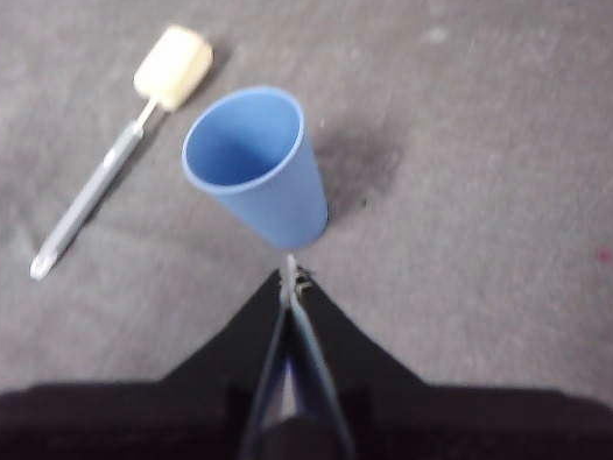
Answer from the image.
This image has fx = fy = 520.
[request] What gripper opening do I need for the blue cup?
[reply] Probably around 7.6cm.
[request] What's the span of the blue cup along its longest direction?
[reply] I make the blue cup about 11.3cm.
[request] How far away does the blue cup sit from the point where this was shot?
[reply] It's 38.9cm away.
